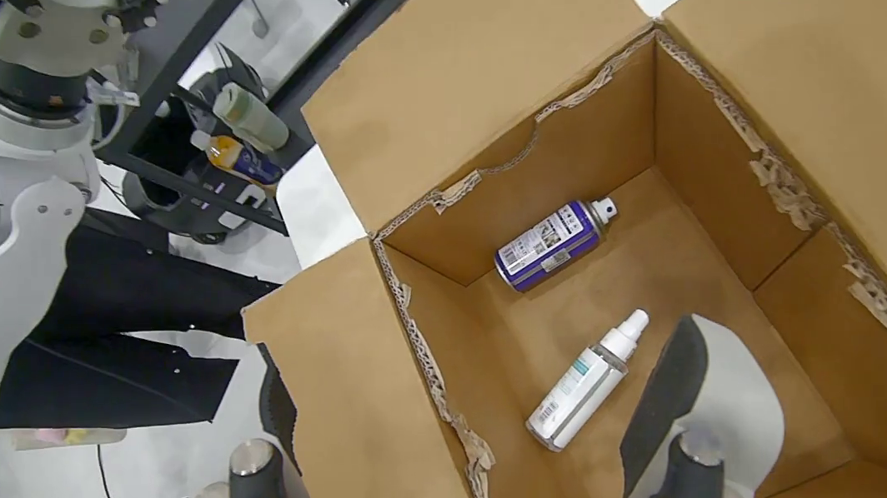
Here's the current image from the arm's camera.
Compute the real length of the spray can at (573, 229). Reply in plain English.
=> I'd put the spray can at (573, 229) at 11.9 cm.
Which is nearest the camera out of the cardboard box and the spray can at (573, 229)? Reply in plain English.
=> The cardboard box is closer to the camera.
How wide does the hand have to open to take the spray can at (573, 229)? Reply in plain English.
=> Just about 4.4 cm.
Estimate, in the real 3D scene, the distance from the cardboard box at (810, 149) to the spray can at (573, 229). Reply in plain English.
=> I get 17.9 cm.
